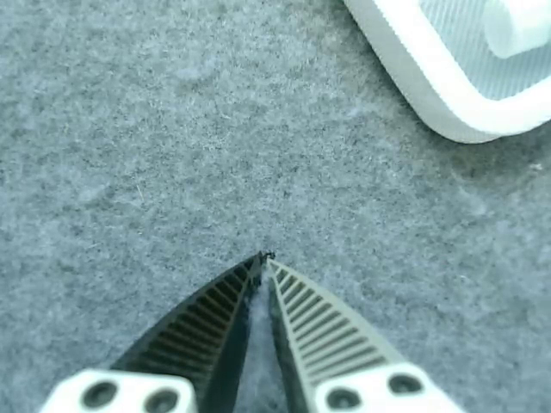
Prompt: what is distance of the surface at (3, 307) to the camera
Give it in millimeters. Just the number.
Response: 142

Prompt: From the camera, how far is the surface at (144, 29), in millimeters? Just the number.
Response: 149

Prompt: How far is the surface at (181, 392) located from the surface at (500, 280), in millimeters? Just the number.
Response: 110

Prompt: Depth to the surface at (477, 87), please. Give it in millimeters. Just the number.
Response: 137

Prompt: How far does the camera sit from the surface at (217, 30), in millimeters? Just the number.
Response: 147

